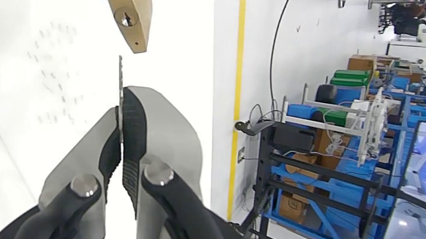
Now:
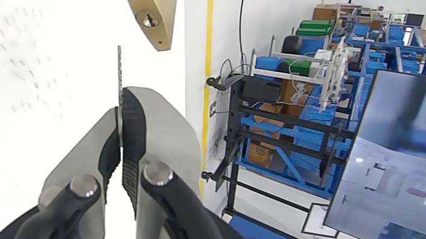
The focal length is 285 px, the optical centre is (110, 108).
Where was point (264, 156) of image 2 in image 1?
[297, 210]
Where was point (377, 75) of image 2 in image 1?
[420, 127]
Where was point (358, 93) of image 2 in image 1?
[399, 148]
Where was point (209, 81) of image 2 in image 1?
[237, 126]
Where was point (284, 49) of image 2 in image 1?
[318, 98]
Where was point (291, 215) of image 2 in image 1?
out of view
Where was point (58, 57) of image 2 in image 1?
[87, 74]
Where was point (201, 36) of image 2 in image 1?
[230, 79]
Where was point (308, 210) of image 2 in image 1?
out of view
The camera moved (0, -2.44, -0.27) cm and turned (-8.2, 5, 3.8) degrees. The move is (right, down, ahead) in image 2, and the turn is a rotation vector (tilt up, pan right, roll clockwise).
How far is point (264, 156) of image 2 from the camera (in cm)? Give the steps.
Match in image 1: (297, 210)
Lens distortion: too large to triangulate
Depth ≈ 285.7 cm
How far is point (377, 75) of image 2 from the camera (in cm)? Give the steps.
Match in image 1: (420, 127)
Lens distortion: too large to triangulate
Depth ≈ 160.8 cm
